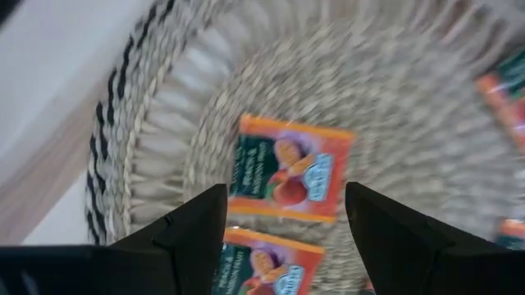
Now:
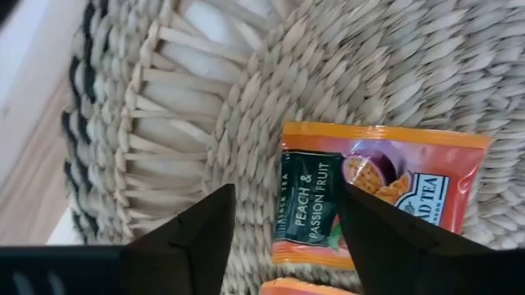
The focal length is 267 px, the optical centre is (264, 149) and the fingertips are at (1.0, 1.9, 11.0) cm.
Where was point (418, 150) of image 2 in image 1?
[317, 139]
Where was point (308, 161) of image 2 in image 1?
[254, 142]
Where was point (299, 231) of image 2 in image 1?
[247, 188]
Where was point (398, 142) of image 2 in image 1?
[306, 133]
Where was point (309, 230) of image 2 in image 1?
[253, 187]
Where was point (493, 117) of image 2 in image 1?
[358, 123]
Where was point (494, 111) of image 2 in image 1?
[357, 120]
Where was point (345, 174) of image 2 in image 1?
[276, 151]
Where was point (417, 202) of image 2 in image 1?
[317, 170]
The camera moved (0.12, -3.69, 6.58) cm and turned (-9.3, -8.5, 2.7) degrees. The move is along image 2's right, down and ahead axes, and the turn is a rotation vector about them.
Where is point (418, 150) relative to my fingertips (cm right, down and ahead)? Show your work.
Same point in image 1: (317, 139)
Lens distortion: small
Without the rotation = (317, 139) rotated by (9.3, 8.5, -2.7) degrees = (360, 90)
Parallax in y = 90 - 150 = -60 px
Pixels from centre = 90 - 149 = -59 px
Depth = (focal length * move down - pixels from centre * move ahead) / parallax = (267 * (-3.69) - (-59) * 6.58) / (-60) = (-985.23 - (-388.22)) / (-60) = -597.01 / (-60) = 10.0 cm
Right of the camera = (x - centre x) * depth / focal length = (418 - 264) * 10.0 / 267 = 5.8 cm
Down from the camera = (y - centre y) * depth / focal length = (150 - 149) * 10.0 / 267 = 0.0 cm
Offset = (right, down, depth) - fingertips = (5.8, 0.0, 10.0) - (1.0, 1.9, 11.0) = (4.8, -1.9, -1.0) cm
Between the fingers? no
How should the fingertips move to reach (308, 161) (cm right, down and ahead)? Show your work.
Same point in image 1: (254, 142)
Lens distortion: small
Without the rotation = (254, 142) rotated by (9.3, 8.5, -2.7) degrees = (293, 97)
Parallax in y = 97 - 161 = -64 px
Pixels from centre = 97 - 149 = -52 px
Depth = (focal length * move down - pixels from centre * move ahead) / parallax = (267 * (-3.69) - (-52) * 6.58) / (-64) = (-985.23 - (-342.16)) / (-64) = -643.07 / (-64) = 10.0 cm
Right of the camera = (x - centre x) * depth / focal length = (308 - 264) * 10.0 / 267 = 1.6 cm
Down from the camera = (y - centre y) * depth / focal length = (161 - 149) * 10.0 / 267 = 0.4 cm
Offset = (right, down, depth) - fingertips = (1.6, 0.4, 10.0) - (1.0, 1.9, 11.0) = (0.6, -1.5, -1.0) cm
Between the fingers? maybe
